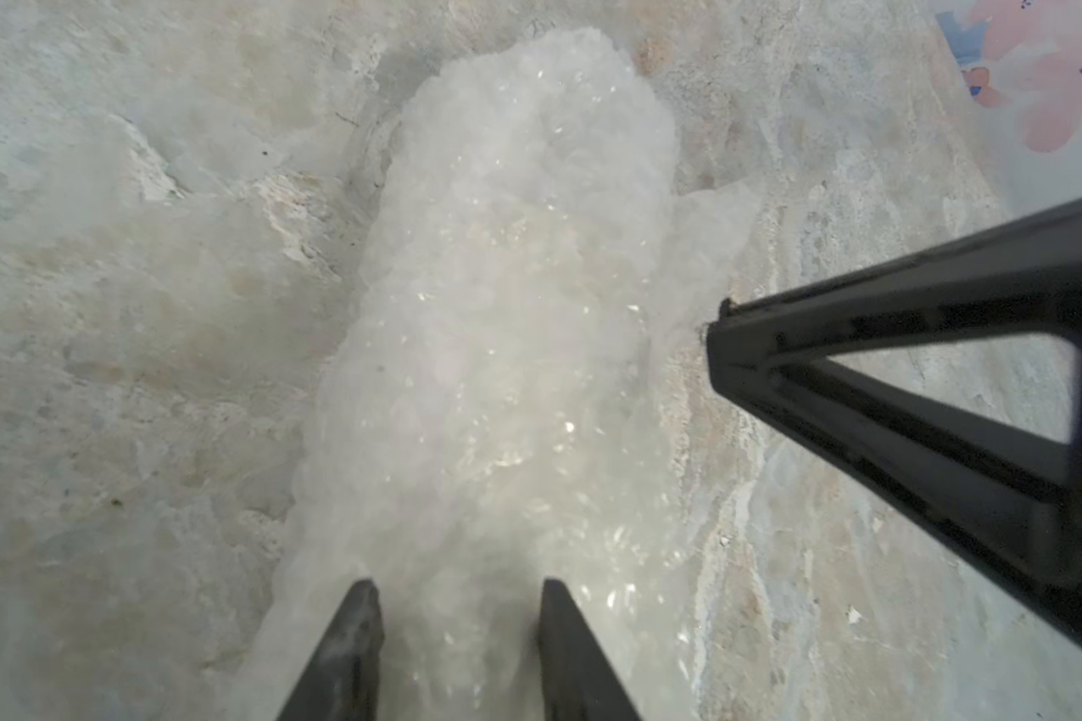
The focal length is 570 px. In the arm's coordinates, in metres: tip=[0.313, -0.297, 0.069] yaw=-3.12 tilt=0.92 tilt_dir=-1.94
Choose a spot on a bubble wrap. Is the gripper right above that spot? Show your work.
Bubble wrap: pixel (521, 308)
Spot straight below the gripper: (459, 603)
Offset right in the picture ≈ 0.016 m
Offset up in the picture ≈ 0.051 m
Picture right, in the arm's axes = (cos(yaw), sin(yaw)) = (cos(-3.12), sin(-3.12)) = (-1.000, -0.022)
Picture up, in the arm's axes = (-sin(yaw), cos(yaw)) = (0.022, -1.000)
Move = offset right * picture right + offset up * picture up = 0.016 * (-1.000, -0.022) + 0.051 * (0.022, -1.000) = (-0.015, -0.051) m
Target = tip + move = (0.313, -0.297) + (-0.015, -0.051) = (0.298, -0.348) m
Length of the move = sqrt((-0.015)^2 + (-0.051)^2) = 0.053 m
Lined up (within 0.02 m)? 0.053 >= 0.02, so no
